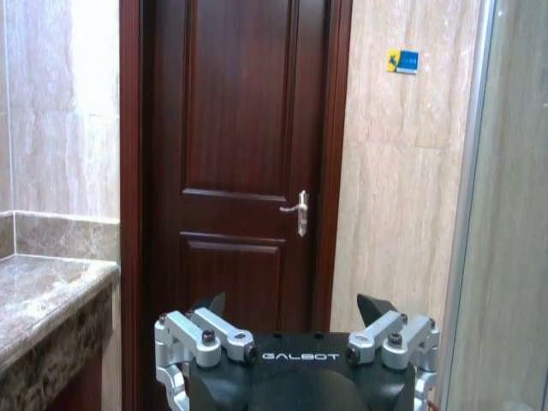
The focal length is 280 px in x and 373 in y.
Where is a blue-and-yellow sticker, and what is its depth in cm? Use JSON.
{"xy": [400, 60], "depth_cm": 106.6}
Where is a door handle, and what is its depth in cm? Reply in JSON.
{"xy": [301, 207], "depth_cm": 115.7}
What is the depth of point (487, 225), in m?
1.128
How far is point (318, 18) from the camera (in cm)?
112.3
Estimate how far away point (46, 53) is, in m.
0.988
